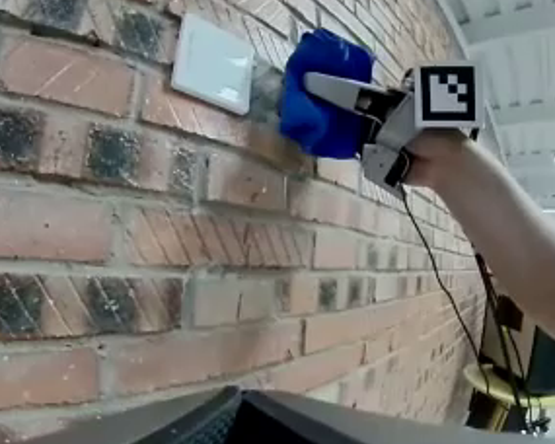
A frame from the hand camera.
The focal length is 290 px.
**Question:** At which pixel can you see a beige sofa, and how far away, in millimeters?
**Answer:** not in the image

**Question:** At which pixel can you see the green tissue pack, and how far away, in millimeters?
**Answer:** not found

**Question:** From this vantage point, how far off is the surface at x=205, y=256?
**Answer:** about 277 mm

